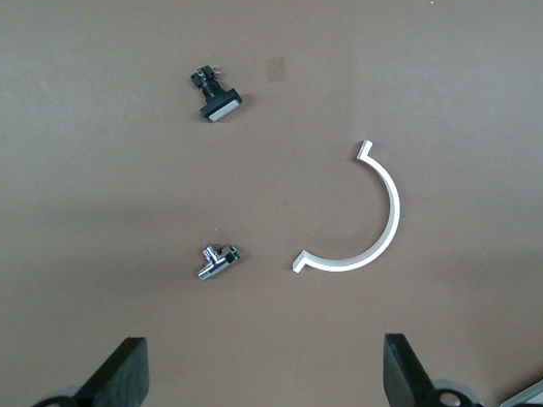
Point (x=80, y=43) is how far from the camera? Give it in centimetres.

50.8 centimetres

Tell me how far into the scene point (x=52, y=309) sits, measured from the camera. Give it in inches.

22.2 inches

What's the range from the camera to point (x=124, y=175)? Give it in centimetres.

53.2 centimetres

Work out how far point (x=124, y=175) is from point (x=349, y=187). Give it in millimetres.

294 millimetres

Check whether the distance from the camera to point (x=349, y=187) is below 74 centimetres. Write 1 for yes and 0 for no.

1

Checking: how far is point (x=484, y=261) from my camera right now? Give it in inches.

21.0 inches

